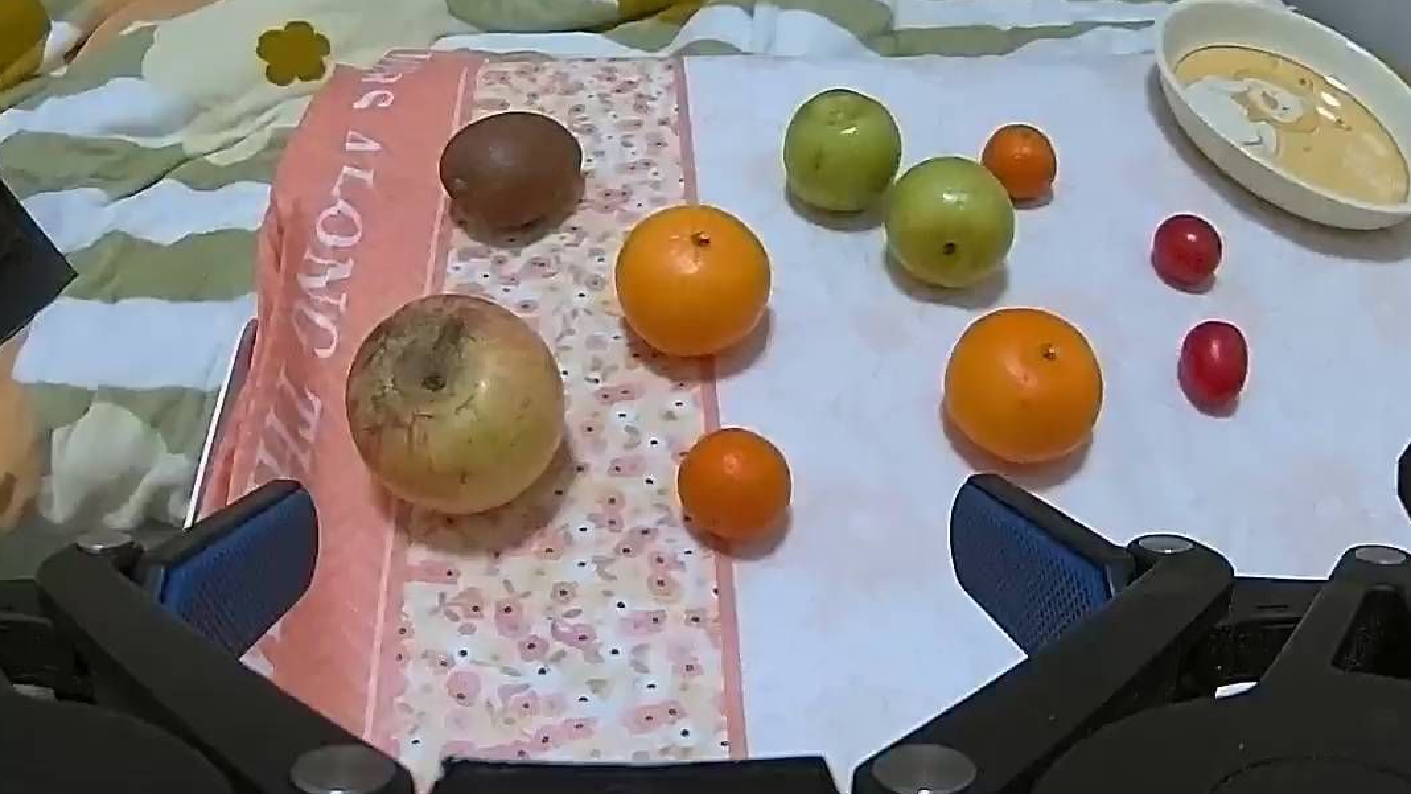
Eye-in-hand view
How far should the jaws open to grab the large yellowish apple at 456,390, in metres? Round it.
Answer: 0.07 m.
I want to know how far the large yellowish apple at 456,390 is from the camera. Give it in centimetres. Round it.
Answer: 30 cm.
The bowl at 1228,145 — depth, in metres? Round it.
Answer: 0.42 m.
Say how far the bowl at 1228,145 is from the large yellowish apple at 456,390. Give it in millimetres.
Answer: 379 mm.
